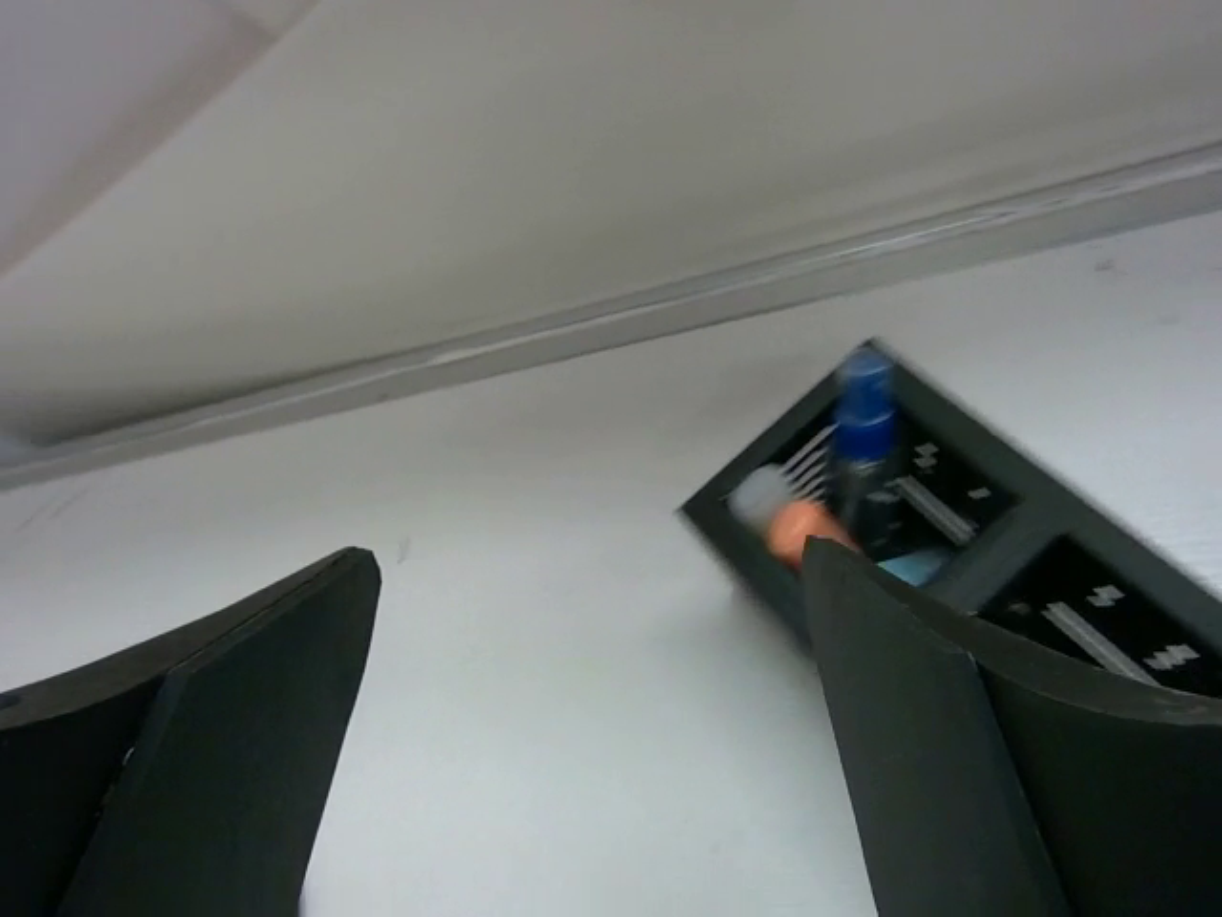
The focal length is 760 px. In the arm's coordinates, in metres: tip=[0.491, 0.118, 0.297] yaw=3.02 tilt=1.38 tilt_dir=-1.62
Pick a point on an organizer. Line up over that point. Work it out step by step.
Organizer: pixel (993, 554)
Spot straight below the gripper: (785, 744)
Error right in the image ≈ 0.094 m
Error up in the image ≈ 0.040 m
Image right, in the arm's axes = (cos(yaw), sin(yaw)) = (cos(3.02), sin(3.02)) = (-0.993, 0.121)
Image up, in the arm's axes = (-sin(yaw), cos(yaw)) = (-0.121, -0.993)
Move = error right × image right + error up × image up = 0.094 × (-0.993, 0.121) + 0.040 × (-0.121, -0.993) = (-0.098, -0.028) m
Target = tip + move = (0.491, 0.118) + (-0.098, -0.028) = (0.393, 0.090) m
Length of the move = √((-0.098)² + (-0.028)²) = 0.102 m
Lined up to begin with (within 0.02 m)? 0.102 ≥ 0.02, so no
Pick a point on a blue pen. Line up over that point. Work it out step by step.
Blue pen: pixel (863, 411)
Spot straight below the gripper: (785, 744)
Error right in the image ≈ 0.061 m
Error up in the image ≈ 0.097 m
Image right, in the arm's axes = (cos(yaw), sin(yaw)) = (cos(3.02), sin(3.02)) = (-0.993, 0.121)
Image up, in the arm's axes = (-sin(yaw), cos(yaw)) = (-0.121, -0.993)
Move = error right × image right + error up × image up = 0.061 × (-0.993, 0.121) + 0.097 × (-0.121, -0.993) = (-0.072, -0.089) m
Target = tip + move = (0.491, 0.118) + (-0.072, -0.089) = (0.419, 0.029) m
Length of the move = √((-0.072)² + (-0.089)²) = 0.114 m
Lined up to begin with (within 0.02 m)? 0.114 ≥ 0.02, so no
